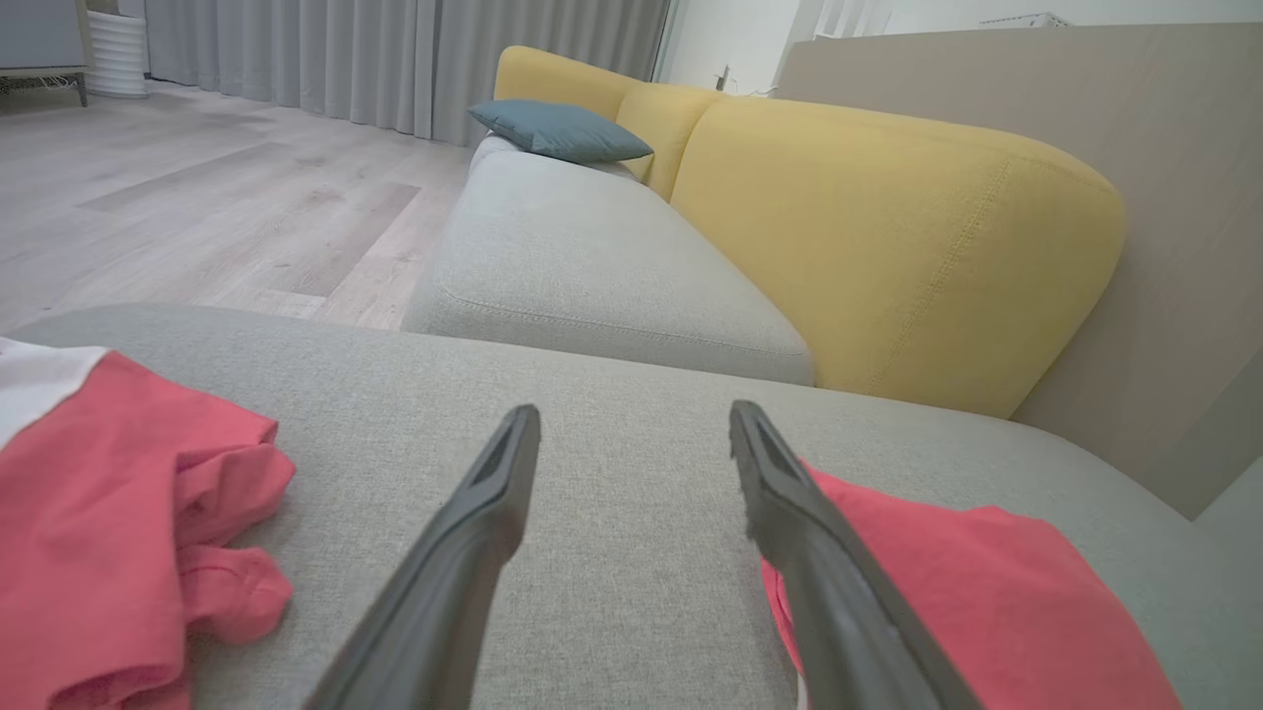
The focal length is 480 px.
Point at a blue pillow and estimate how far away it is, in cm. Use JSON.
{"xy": [557, 129], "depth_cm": 150.4}
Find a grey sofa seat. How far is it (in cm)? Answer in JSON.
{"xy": [593, 256], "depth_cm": 68.9}
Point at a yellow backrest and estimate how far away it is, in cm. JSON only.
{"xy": [887, 216], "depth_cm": 66.4}
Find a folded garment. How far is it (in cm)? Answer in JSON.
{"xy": [987, 593], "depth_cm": 21.2}
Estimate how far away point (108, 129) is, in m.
1.732
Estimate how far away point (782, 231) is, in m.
0.904
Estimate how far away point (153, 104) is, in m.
2.236
